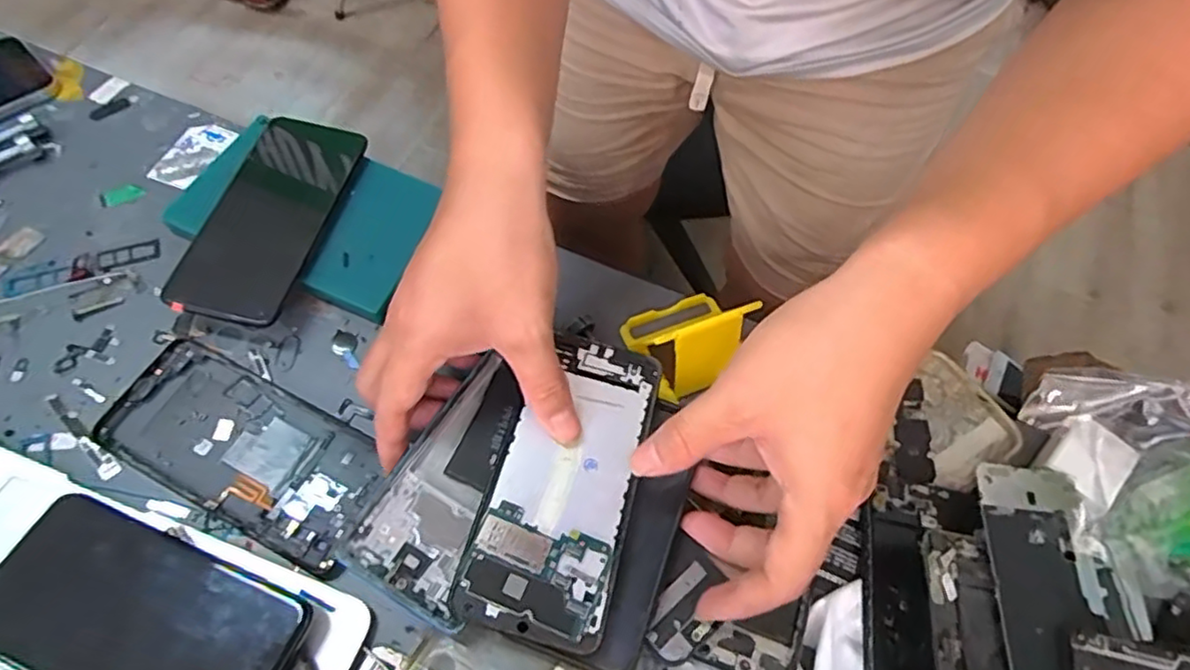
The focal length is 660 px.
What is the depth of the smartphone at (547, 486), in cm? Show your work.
Edges: (613, 347), (520, 637)
Real size parallel to the image plane ≈ 15.8 cm
Apparent size = sqrt((613 - 520)^2 + (637 - 347)^2) = 305 px
Distance from the camera = focal length * real size / apparent size = 660 * 15.8 / 305 = 34.2 cm
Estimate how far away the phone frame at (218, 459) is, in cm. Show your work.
Edges: (130, 386), (358, 516)
Real size parallel to the image plane ≈ 15.1 cm
Apparent size = sqrt((358 - 130)^2 + (516 - 386)^2) = 262 px
Distance from the camera = focal length * real size / apparent size = 660 * 15.1 / 262 = 38.0 cm
